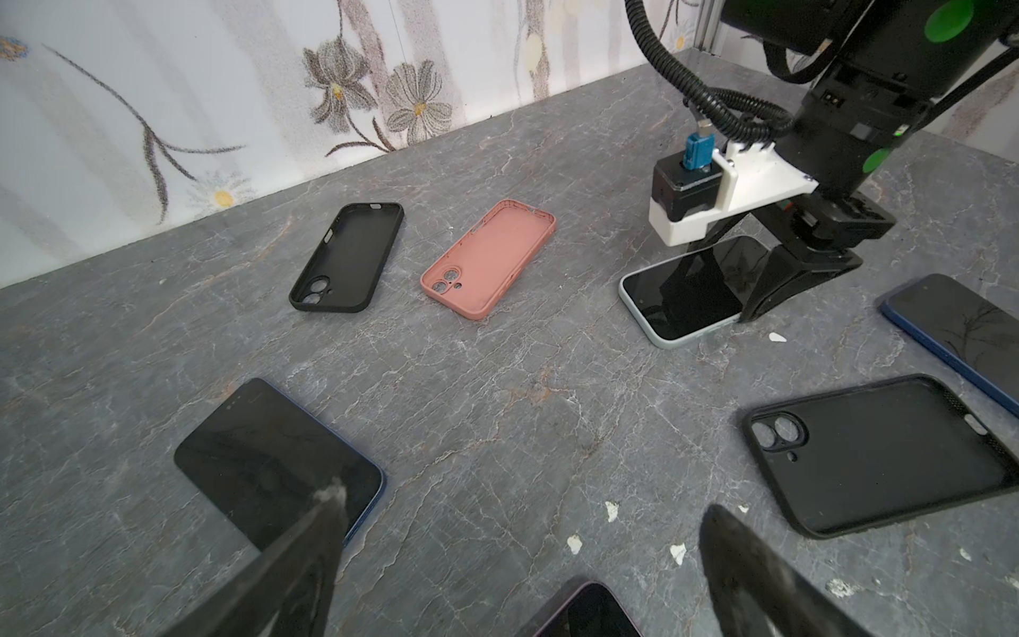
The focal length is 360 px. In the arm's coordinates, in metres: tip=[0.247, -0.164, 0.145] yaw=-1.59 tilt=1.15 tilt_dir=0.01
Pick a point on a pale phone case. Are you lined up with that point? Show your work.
Pale phone case: pixel (472, 275)
Spot straight below the gripper: (532, 577)
Offset right in the picture ≈ -0.051 m
Offset up in the picture ≈ 0.226 m
Picture right, in the arm's axes = (cos(yaw), sin(yaw)) = (cos(-1.59), sin(-1.59)) = (-0.019, -1.000)
Picture up, in the arm's axes = (-sin(yaw), cos(yaw)) = (1.000, -0.019)
Move = offset right * picture right + offset up * picture up = -0.051 * (-0.019, -1.000) + 0.226 * (1.000, -0.019) = (0.227, 0.047) m
Goal = tip + move = (0.247, -0.164) + (0.227, 0.047) = (0.474, -0.117) m
Distance to move = sqrt(0.227^2 + 0.047^2) = 0.232 m
Lined up (within 0.02 m)? 0.232 >= 0.02, so no
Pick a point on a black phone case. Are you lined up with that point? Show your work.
Black phone case: pixel (886, 458)
Spot straight below the gripper: (532, 577)
Offset right in the picture ≈ 0.229 m
Offset up in the picture ≈ 0.056 m
Picture right, in the arm's axes = (cos(yaw), sin(yaw)) = (cos(-1.59), sin(-1.59)) = (-0.019, -1.000)
Picture up, in the arm's axes = (-sin(yaw), cos(yaw)) = (1.000, -0.019)
Move = offset right * picture right + offset up * picture up = 0.229 * (-0.019, -1.000) + 0.056 * (1.000, -0.019) = (0.052, -0.230) m
Goal = tip + move = (0.247, -0.164) + (0.052, -0.230) = (0.299, -0.394) m
Distance to move = sqrt(0.052^2 + (-0.230)^2) = 0.236 m
Lined up (within 0.02 m)? 0.236 >= 0.02, so no
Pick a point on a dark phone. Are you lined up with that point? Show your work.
Dark phone: pixel (259, 456)
Spot straight below the gripper: (532, 577)
Offset right in the picture ≈ -0.187 m
Offset up in the picture ≈ 0.065 m
Picture right, in the arm's axes = (cos(yaw), sin(yaw)) = (cos(-1.59), sin(-1.59)) = (-0.019, -1.000)
Picture up, in the arm's axes = (-sin(yaw), cos(yaw)) = (1.000, -0.019)
Move = offset right * picture right + offset up * picture up = -0.187 * (-0.019, -1.000) + 0.065 * (1.000, -0.019) = (0.069, 0.186) m
Goal = tip + move = (0.247, -0.164) + (0.069, 0.186) = (0.316, 0.022) m
Distance to move = sqrt(0.069^2 + 0.186^2) = 0.198 m
Lined up (within 0.02 m)? 0.198 >= 0.02, so no
